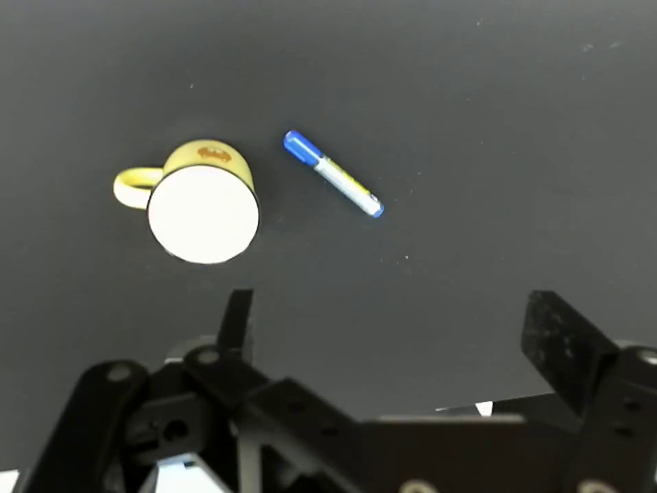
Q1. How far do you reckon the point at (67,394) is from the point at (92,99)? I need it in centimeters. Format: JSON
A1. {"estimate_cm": 36.6}

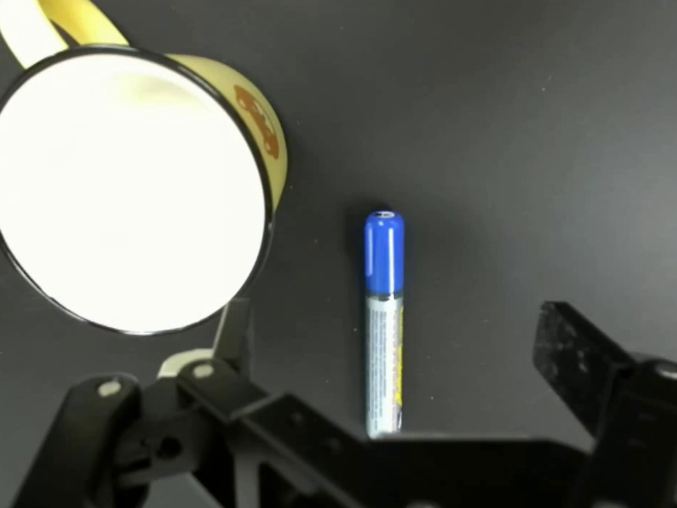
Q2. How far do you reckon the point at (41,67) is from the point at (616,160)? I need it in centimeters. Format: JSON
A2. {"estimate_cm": 22.5}

